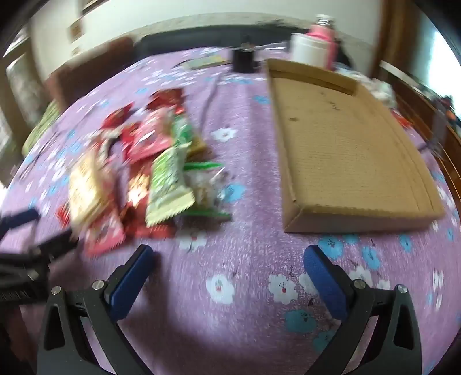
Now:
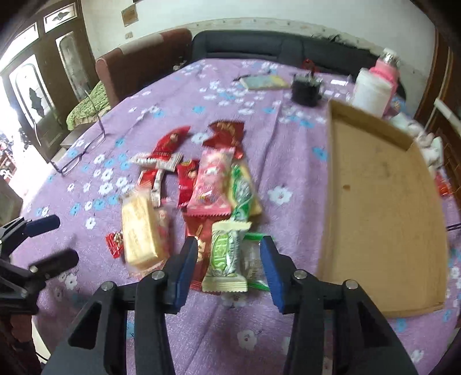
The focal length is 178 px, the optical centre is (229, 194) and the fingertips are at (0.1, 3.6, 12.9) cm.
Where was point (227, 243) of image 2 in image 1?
[165, 160]
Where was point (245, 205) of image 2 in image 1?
[185, 133]
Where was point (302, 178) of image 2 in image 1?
[245, 117]
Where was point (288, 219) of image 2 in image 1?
[236, 149]
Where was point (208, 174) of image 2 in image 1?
[148, 123]
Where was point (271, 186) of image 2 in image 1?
[214, 128]
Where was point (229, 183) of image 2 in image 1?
[170, 127]
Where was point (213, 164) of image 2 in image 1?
[153, 117]
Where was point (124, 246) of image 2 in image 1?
[71, 209]
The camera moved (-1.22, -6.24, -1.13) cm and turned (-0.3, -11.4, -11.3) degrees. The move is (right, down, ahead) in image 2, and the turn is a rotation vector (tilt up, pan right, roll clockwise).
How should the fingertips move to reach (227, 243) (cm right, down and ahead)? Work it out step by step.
In image 1: (165, 160)
Lens distortion: small
Without the rotation = (165, 160) rotated by (0.3, 11.4, 11.3) degrees = (210, 153)
Shift in y = 153 - 243 = -90 px
Pixels from centre = 153 - 194 = -41 px
Depth = (focal length · move down - pixels from centre · move ahead) / shift = (178 · (-6.24) - (-41) · (-1.13)) / (-90) = (-1110.72 - 46.33) / (-90) = -1157.05 / (-90) = 12.9 cm
Right of the camera ≈ -0.1 cm
Down from the camera ≈ 3.7 cm
Offset = (right, down, depth) - fingertips = (-0.1, 3.7, 12.9) - (0.1, 3.6, 12.9) = (-0.2, 0.1, 0.0) cm
If I closed now, would that point be between the fingertips? yes
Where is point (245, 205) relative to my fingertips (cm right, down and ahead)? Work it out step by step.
In image 1: (185, 133)
Lens distortion: small
Without the rotation = (185, 133) rotated by (0.3, 11.4, 11.3) degrees = (234, 129)
Shift in y = 129 - 205 = -76 px
Pixels from centre = 129 - 194 = -65 px
Depth = (focal length · move down - pixels from centre · move ahead) / shift = (178 · (-6.24) - (-65) · (-1.13)) / (-76) = (-1110.72 - 73.45) / (-76) = -1184.17 / (-76) = 15.6 cm
Right of the camera = (x - centre x) · depth / focal length = (245 - 229) · 15.6 / 178 = 1.4 cm
Down from the camera = (y - centre y) · depth / focal length = (205 - 194) · 15.6 / 178 = 1.0 cm
Offset = (right, down, depth) - fingertips = (1.4, 1.0, 15.6) - (0.1, 3.6, 12.9) = (1.3, -2.6, 2.7) cm
If I closed now, would that point be between the fingertips? no
